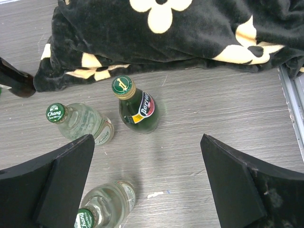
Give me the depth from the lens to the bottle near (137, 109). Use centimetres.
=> ~26.8cm
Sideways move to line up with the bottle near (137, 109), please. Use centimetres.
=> 1.4cm to the left
